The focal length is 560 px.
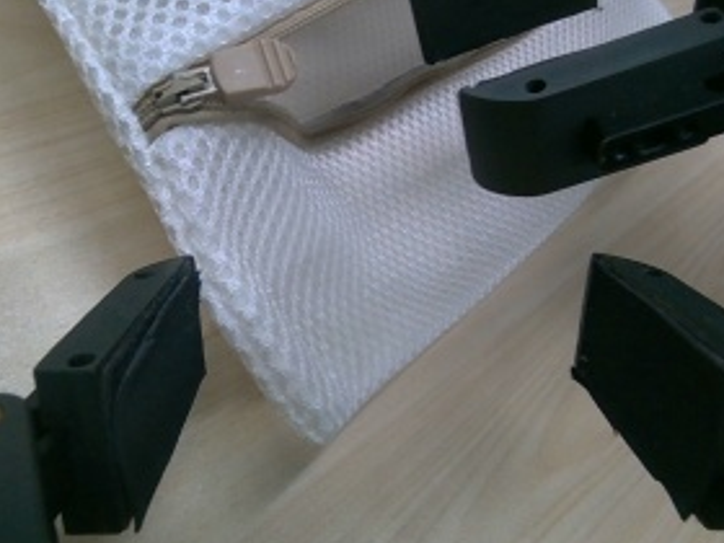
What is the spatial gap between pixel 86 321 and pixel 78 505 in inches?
0.85

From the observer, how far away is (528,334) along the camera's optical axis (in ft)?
0.603

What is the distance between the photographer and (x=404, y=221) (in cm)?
17.3

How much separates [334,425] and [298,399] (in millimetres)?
13

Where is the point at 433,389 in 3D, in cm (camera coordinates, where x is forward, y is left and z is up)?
(15.9, -2.0, -3.3)

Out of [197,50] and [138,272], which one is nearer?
[138,272]

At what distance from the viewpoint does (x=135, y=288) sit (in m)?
0.079

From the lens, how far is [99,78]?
0.108m

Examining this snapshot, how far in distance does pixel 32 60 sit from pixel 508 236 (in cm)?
15.0

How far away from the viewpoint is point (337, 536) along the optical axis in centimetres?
13.2

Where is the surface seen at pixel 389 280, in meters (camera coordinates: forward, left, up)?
(0.161, -0.008, -0.002)

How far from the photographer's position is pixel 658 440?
0.080 metres

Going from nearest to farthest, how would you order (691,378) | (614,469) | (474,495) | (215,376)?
(691,378), (215,376), (474,495), (614,469)

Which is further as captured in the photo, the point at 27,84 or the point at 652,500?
the point at 652,500

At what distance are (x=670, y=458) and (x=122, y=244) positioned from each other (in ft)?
0.379

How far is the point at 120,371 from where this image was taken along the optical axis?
6.4 cm

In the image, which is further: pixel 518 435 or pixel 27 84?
pixel 518 435

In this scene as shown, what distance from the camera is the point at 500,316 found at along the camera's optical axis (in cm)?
18.0

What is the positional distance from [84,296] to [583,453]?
15.0 centimetres

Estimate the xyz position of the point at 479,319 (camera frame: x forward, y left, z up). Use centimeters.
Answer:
(17.6, -3.6, -1.5)

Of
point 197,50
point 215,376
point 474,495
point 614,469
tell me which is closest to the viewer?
point 197,50

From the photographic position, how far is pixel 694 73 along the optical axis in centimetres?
9.2
